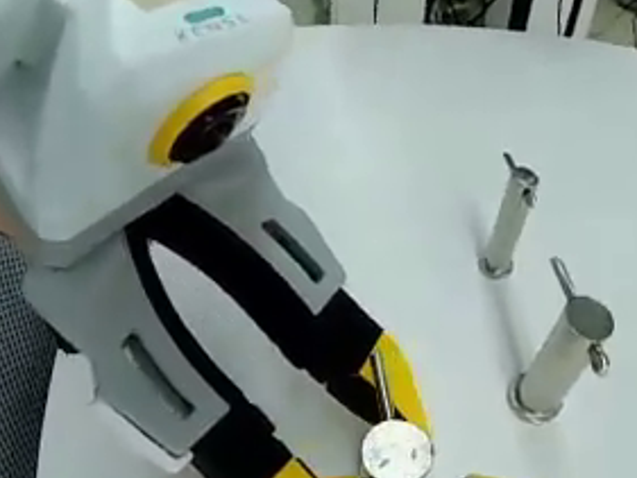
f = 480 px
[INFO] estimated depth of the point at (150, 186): 5 in
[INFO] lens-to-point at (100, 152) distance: 3 in
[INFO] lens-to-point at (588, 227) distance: 10 in
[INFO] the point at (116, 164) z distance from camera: 4 in
